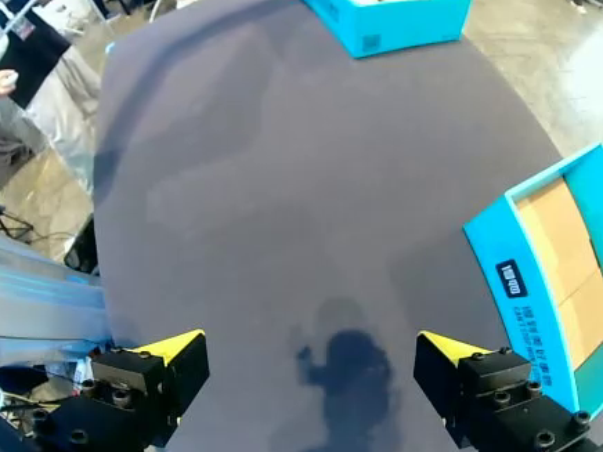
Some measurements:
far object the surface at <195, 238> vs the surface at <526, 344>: surface at <195, 238>
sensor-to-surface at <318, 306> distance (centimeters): 41.5
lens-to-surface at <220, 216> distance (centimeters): 47.5
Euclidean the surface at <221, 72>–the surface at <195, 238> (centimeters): 38.5
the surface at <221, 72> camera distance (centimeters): 57.9
